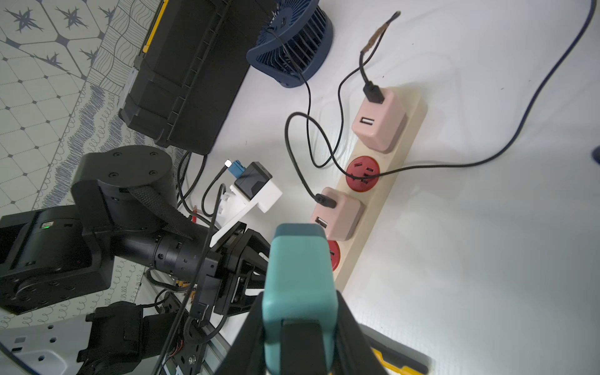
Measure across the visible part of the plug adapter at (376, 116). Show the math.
Physical span ≈ 5.2 cm
Opposite edges: (359, 109), (403, 129)
Apparent span = √((403 − 359)² + (129 − 109)²) = 48 px
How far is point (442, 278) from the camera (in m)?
0.187
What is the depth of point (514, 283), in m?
0.159
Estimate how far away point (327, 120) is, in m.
0.320
